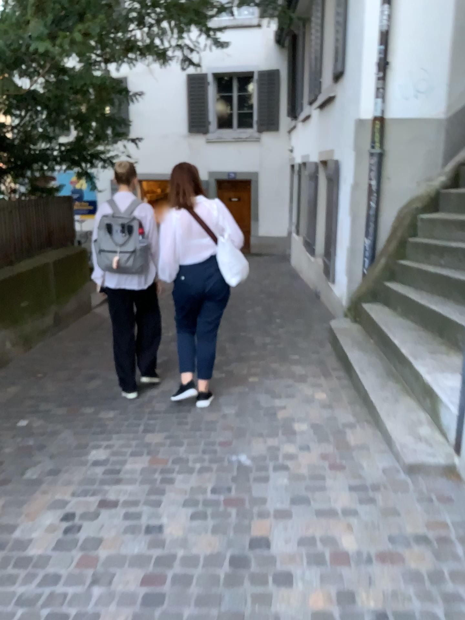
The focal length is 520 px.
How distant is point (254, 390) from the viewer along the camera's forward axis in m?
4.00

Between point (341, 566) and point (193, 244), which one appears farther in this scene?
point (193, 244)

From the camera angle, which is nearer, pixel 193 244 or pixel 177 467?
pixel 177 467

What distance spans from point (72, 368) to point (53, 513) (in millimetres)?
2329

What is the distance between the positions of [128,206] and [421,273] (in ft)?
8.77

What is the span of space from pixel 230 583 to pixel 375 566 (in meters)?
0.57

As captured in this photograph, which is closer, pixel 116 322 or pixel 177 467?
pixel 177 467

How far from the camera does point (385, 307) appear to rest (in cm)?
487

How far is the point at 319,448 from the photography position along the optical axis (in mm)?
3012

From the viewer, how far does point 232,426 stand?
338 cm

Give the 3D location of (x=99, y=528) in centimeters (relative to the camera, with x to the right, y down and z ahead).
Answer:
(-60, 101, 236)

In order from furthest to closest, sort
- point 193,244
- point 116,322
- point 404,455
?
point 116,322 → point 193,244 → point 404,455

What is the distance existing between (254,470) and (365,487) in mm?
583

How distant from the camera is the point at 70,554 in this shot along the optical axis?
219 centimetres

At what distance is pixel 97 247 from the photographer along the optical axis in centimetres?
371

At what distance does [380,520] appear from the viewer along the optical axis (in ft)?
7.59

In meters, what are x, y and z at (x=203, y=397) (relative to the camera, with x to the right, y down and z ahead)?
(-0.20, 0.67, 3.74)

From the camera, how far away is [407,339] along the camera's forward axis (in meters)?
3.95

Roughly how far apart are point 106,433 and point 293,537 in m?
1.55

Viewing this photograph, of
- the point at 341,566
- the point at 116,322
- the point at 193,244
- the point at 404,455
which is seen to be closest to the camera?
the point at 341,566

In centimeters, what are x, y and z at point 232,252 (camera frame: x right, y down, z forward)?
(1, -34, 343)

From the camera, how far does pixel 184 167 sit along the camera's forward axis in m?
3.46

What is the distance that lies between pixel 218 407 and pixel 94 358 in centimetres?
175
